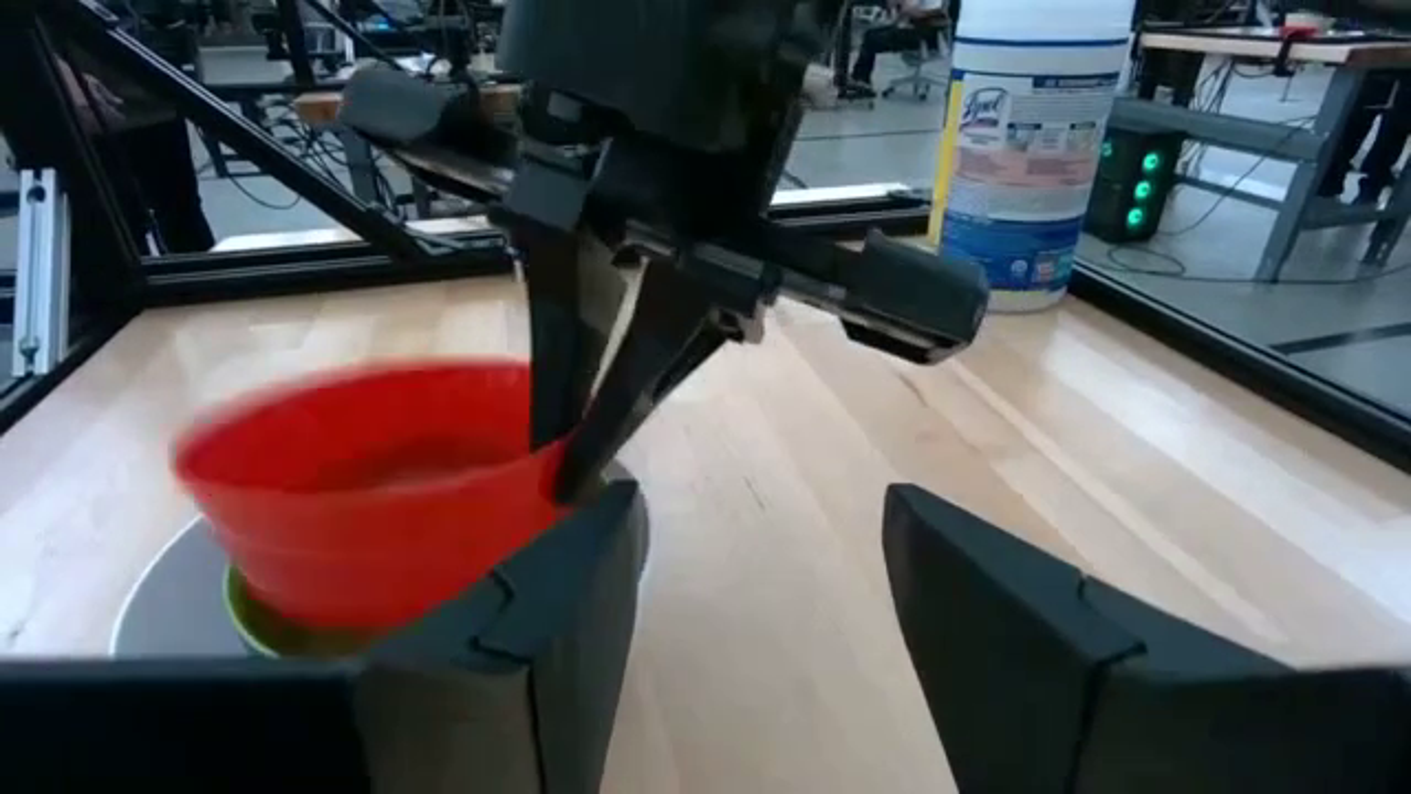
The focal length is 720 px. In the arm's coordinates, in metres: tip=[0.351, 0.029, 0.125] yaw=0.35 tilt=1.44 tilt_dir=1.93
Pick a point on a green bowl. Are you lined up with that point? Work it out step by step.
Green bowl: at (252, 625)
Going straight down, the gripper lands: below the picture
Offset right in the picture: about -0.136 m
Offset up in the picture: about 0.053 m
Picture right, in the arm's axes = (cos(yaw), sin(yaw)) = (cos(0.35), sin(0.35)) = (0.939, 0.343)
Picture up, in the arm's axes = (-sin(yaw), cos(yaw)) = (-0.343, 0.939)
Move = offset right * picture right + offset up * picture up = -0.136 * (0.939, 0.343) + 0.053 * (-0.343, 0.939) = (-0.146, 0.003) m
Target = tip + move = (0.351, 0.029) + (-0.146, 0.003) = (0.205, 0.032) m
Distance to move = sqrt((-0.146)^2 + 0.003^2) = 0.146 m
Lined up (within 0.02 m)? 0.146 >= 0.02, so no
